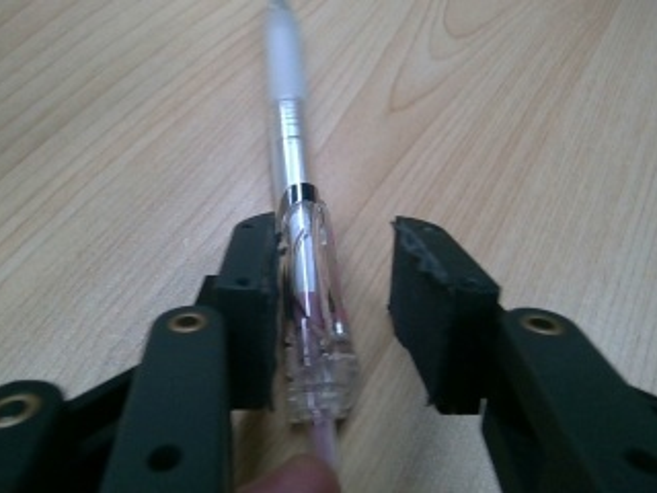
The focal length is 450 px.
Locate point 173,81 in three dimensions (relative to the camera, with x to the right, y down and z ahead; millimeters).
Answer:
(-49, -52, 136)

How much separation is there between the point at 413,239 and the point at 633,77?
0.134 m

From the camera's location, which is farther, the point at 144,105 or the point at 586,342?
the point at 144,105

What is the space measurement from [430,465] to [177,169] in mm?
97

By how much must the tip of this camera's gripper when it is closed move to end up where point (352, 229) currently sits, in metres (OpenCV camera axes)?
(0.006, -0.007, 0.009)

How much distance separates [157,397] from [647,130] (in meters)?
0.173

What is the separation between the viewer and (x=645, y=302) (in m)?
0.126

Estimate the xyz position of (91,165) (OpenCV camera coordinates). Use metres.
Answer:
(-0.066, -0.022, 0.118)

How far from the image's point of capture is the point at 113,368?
96 millimetres

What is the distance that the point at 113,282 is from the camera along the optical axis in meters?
0.105

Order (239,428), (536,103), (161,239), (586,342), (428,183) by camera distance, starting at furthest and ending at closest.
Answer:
(536,103) > (428,183) > (161,239) > (239,428) > (586,342)

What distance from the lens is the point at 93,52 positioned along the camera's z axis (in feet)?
0.447

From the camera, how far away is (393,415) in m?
0.102

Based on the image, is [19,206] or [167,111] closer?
[19,206]

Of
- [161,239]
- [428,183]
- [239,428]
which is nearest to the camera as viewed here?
[239,428]

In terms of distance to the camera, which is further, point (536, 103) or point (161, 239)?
point (536, 103)

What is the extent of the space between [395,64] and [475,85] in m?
0.028

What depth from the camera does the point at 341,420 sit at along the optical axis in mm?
93

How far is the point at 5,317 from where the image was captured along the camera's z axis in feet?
0.317

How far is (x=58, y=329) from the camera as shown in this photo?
0.098 meters

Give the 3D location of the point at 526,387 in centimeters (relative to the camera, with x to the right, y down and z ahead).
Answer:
(2.7, 1.9, 6.3)

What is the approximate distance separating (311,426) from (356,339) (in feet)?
0.072

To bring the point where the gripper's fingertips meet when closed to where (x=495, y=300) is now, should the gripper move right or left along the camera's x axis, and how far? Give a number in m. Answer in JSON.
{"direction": "right", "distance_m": 0.026}

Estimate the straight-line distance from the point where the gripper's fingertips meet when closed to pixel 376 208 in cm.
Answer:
2.3

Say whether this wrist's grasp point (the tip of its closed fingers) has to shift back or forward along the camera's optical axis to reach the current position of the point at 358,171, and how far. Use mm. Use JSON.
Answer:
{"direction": "forward", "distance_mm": 19}

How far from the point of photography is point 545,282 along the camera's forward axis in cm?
12.4

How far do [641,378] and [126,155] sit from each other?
146mm
